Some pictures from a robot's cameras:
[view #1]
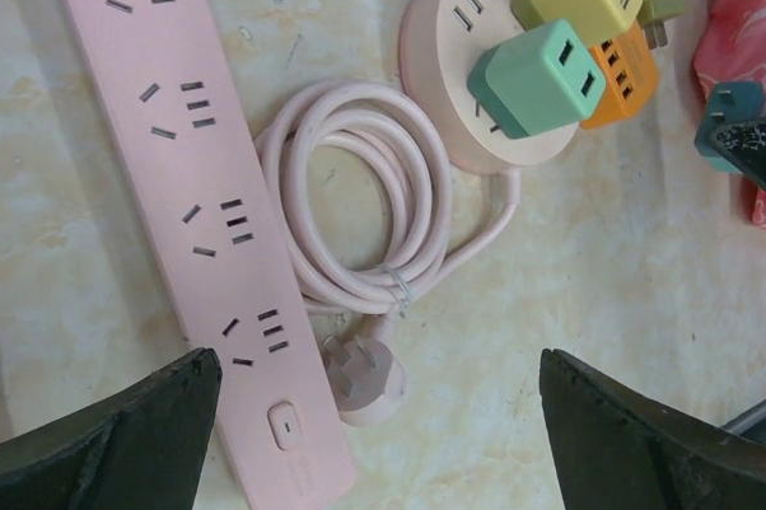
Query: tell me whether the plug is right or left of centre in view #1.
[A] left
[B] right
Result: [B]
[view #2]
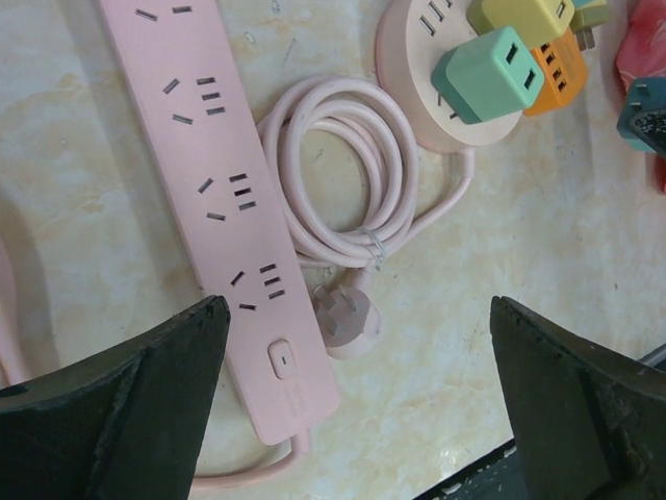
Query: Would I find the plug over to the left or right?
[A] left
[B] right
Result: [B]
